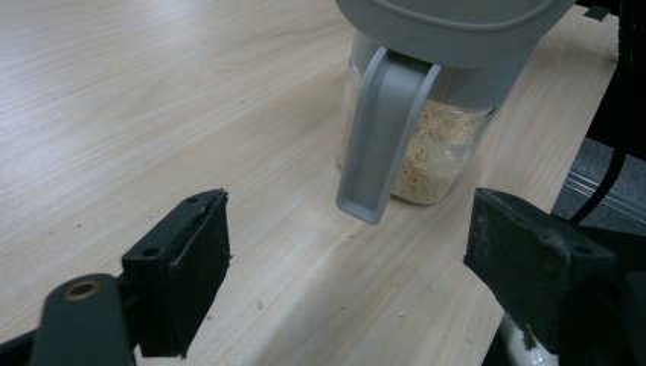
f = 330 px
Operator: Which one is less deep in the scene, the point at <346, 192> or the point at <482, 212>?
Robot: The point at <482, 212>.
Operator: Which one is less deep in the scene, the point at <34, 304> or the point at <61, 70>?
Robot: The point at <34, 304>.
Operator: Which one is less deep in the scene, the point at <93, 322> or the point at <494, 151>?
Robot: The point at <93, 322>.
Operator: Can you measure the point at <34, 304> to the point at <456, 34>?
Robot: 19.2 centimetres.
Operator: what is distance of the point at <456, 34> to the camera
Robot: 10.2 centimetres.
